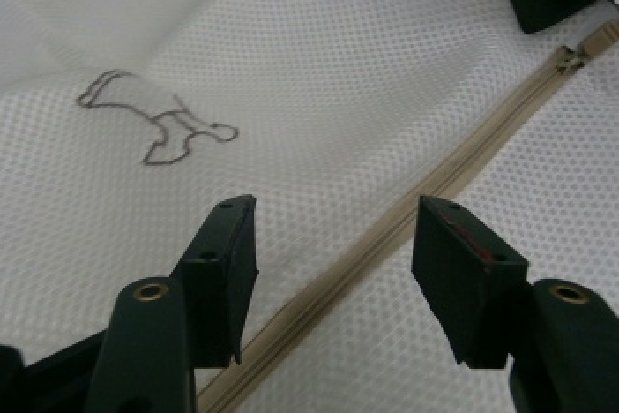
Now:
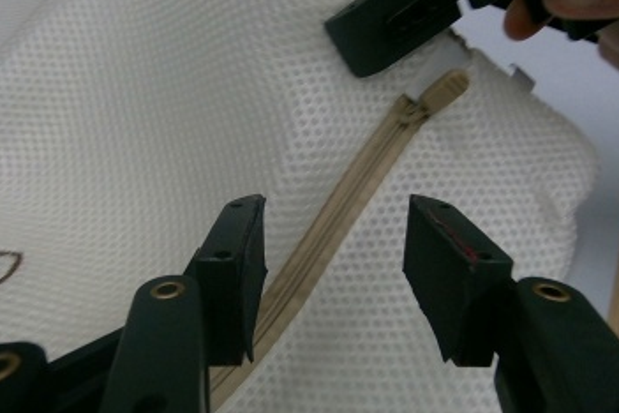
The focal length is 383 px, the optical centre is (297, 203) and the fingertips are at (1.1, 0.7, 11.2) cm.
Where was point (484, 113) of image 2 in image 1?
out of view
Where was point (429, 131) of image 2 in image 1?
[585, 75]
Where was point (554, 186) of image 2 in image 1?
out of view
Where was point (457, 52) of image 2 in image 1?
[615, 11]
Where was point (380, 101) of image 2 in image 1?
[543, 49]
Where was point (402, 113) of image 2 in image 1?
[560, 60]
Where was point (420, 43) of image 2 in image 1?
[584, 5]
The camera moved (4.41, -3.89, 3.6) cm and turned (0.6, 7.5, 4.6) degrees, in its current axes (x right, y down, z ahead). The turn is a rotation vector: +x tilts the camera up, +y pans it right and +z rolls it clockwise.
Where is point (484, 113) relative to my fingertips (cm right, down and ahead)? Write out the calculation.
Match in image 1: out of view, so can't triangulate
Depth ≈ 15.3 cm
Right of the camera = (x - centre x) · depth / focal length = (484 - 297) · 15.3 / 383 = 7.5 cm
Down from the camera = (y - centre y) · depth / focal length = (113 - 203) · 15.3 / 383 = -3.6 cm
From the fingertips = (right, down, depth) - fingertips = (7.5, -3.6, 15.3) - (1.1, 0.7, 11.2) = (6.4, -4.3, 4.1) cm
Between the fingers? no
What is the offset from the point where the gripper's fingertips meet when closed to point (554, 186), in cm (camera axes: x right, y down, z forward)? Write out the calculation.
Match in image 1: out of view, so can't triangulate
Depth ≈ 15.1 cm
Right of the camera = (x - centre x) · depth / focal length = (554 - 297) · 15.1 / 383 = 10.1 cm
Down from the camera = (y - centre y) · depth / focal length = (186 - 203) · 15.1 / 383 = -0.7 cm
From the fingertips = (right, down, depth) - fingertips = (10.1, -0.7, 15.1) - (1.1, 0.7, 11.2) = (9.0, -1.4, 3.9) cm
Between the fingers? no
